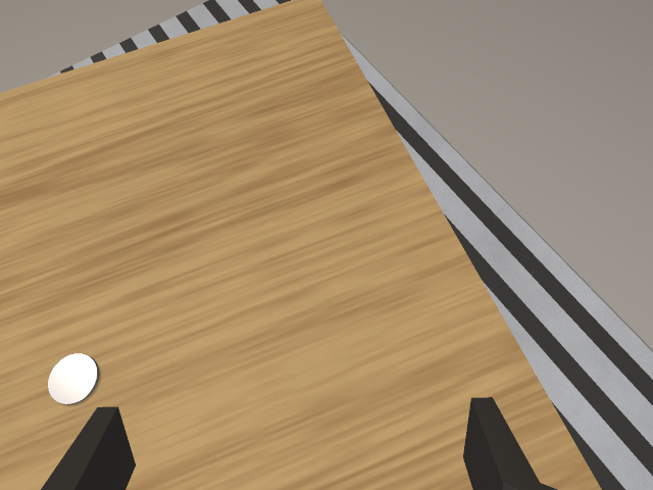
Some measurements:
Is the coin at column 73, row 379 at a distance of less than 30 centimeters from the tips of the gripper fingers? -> Yes
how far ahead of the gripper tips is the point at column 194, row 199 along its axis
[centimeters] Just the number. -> 15.4
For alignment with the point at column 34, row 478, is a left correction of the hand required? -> Yes
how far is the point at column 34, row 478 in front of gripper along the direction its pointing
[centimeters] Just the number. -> 5.1
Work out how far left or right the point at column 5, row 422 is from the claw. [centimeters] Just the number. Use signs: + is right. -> -13.5
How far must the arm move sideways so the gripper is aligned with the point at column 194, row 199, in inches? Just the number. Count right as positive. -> -2.5
